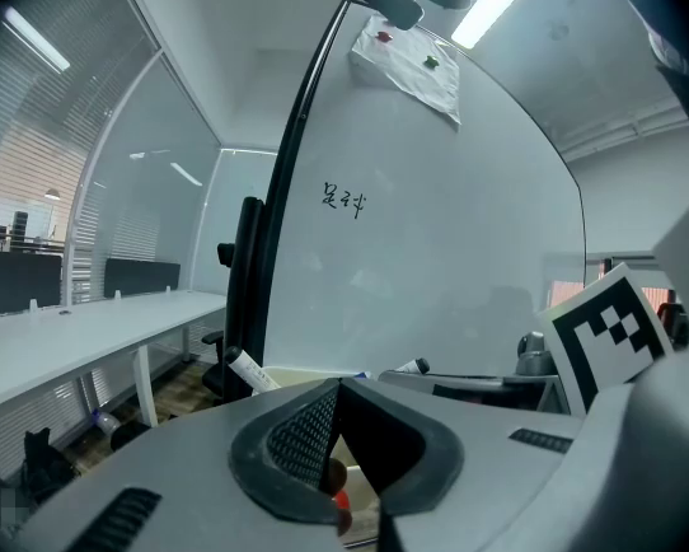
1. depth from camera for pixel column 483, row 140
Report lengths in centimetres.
27.1 cm
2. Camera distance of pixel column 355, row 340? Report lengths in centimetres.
20.8 cm
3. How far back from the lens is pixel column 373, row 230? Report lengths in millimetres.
211 mm
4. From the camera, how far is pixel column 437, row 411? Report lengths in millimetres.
64 mm
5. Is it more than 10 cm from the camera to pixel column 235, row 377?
yes
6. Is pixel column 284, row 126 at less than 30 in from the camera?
no
